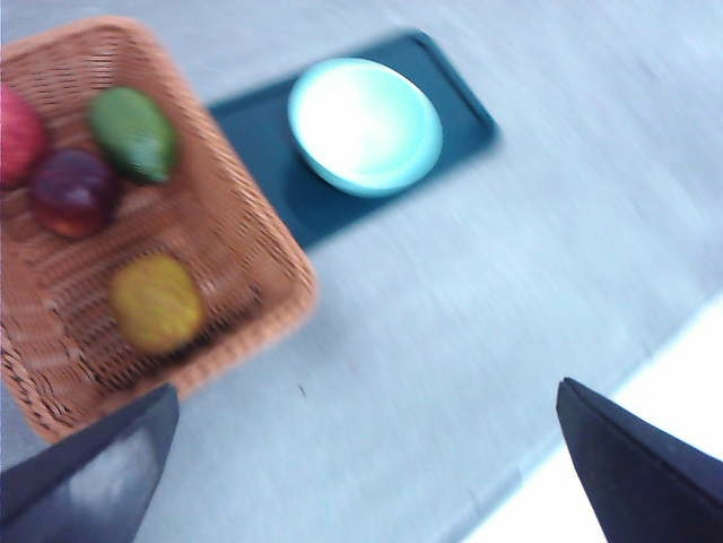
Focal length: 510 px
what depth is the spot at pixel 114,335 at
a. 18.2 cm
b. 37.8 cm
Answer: b
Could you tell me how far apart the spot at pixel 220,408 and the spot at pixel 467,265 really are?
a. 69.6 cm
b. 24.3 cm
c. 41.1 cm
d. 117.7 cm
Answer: b
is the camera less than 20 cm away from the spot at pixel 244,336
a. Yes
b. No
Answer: b
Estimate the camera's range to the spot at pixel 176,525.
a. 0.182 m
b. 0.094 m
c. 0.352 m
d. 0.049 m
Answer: c
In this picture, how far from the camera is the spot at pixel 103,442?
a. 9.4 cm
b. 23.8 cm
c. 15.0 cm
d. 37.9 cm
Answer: a
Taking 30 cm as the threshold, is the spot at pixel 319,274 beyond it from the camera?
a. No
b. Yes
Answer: b
